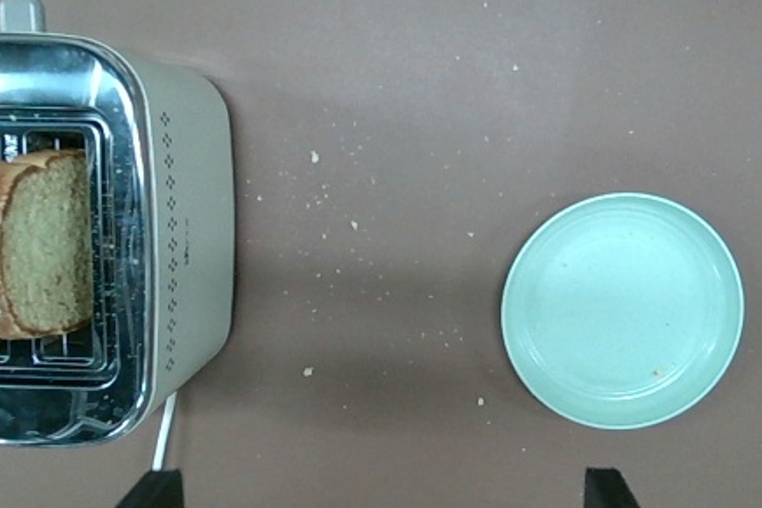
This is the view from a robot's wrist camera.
Which way should the camera pan to push the toaster further from the centre of the view, left or right?
right
If the photo were rotated 180 degrees, which side would the blue plate near (624, 289) end up on, right or left?
left
